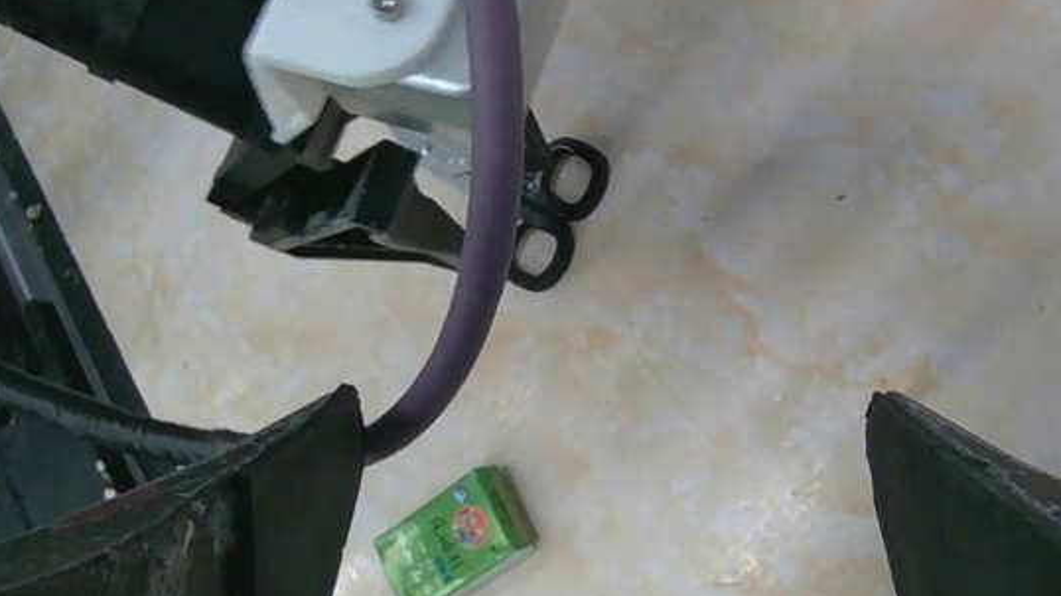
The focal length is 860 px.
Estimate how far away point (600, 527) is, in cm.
31.0
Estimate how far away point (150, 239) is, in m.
0.457
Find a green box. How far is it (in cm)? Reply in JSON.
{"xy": [458, 545], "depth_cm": 31.5}
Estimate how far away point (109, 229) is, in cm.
47.5
